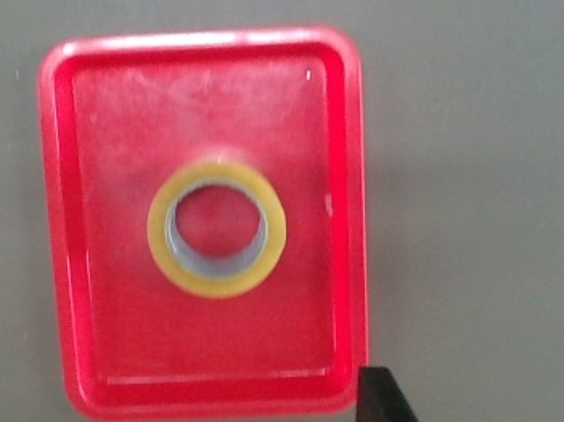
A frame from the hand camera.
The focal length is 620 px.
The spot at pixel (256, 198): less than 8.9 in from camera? no
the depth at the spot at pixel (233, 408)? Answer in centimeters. about 55.6 cm
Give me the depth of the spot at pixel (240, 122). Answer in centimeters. about 53.2 cm
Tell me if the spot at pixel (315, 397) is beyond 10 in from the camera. yes
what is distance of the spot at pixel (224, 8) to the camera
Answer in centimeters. about 51.1 cm
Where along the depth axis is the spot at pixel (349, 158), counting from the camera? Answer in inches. about 20.5 in
